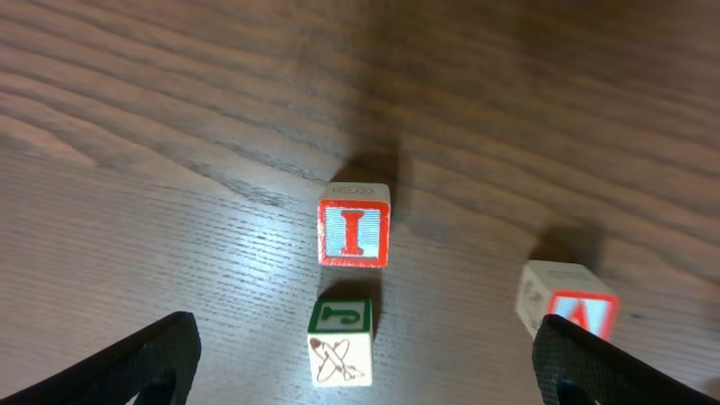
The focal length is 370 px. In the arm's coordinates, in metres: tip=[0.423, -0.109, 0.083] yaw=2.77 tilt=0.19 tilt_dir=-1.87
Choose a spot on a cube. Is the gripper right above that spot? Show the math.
Cube: at (341, 321)
Going straight down, the gripper lands at: (362, 245)
Offset right in the picture ≈ -0.009 m
Offset up in the picture ≈ -0.044 m
Picture right, in the arm's axes = (cos(yaw), sin(yaw)) = (cos(2.77), sin(2.77)) = (-0.932, 0.363)
Picture up, in the arm's axes = (-sin(yaw), cos(yaw)) = (-0.363, -0.932)
Move = offset right · picture right + offset up · picture up = -0.009 · (-0.932, 0.363) + (-0.044) · (-0.363, -0.932) = (0.024, 0.038) m
Goal = tip + move = (0.423, -0.109) + (0.024, 0.038) = (0.447, -0.071) m
Length of the move = √(0.024² + 0.038²) = 0.045 m
Lined up (within 0.02 m)? 0.045 ≥ 0.02, so no
